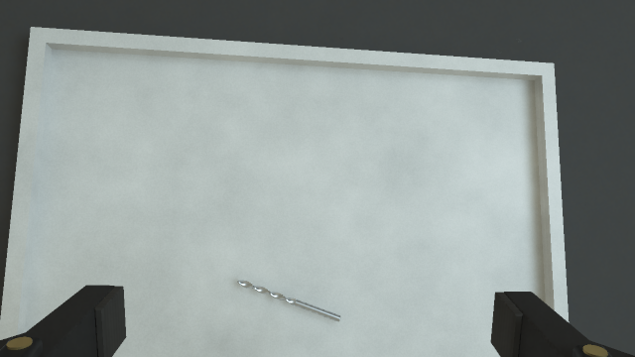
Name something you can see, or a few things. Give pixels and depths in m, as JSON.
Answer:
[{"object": "tray", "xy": [283, 194], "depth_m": 0.275}]

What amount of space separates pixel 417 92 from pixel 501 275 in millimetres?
110

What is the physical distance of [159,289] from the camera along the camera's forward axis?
0.26 meters

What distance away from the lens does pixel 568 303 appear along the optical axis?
29.1 cm

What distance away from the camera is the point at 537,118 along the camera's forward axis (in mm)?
301

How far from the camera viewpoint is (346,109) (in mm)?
287

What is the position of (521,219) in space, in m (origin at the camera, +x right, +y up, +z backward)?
(0.113, -0.023, -0.291)

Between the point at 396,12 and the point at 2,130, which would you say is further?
the point at 396,12

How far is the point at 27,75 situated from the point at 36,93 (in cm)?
1.0

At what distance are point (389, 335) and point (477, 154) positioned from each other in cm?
11.1

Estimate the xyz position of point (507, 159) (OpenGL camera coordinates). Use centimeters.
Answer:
(10.7, 1.1, -29.6)

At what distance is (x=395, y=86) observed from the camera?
0.961 feet

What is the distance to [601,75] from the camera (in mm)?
316

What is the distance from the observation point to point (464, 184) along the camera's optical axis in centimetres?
29.0

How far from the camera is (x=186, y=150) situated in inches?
10.69

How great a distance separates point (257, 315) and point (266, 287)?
0.58 inches

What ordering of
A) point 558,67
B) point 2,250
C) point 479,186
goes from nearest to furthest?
point 2,250 → point 479,186 → point 558,67

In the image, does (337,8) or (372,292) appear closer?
(372,292)
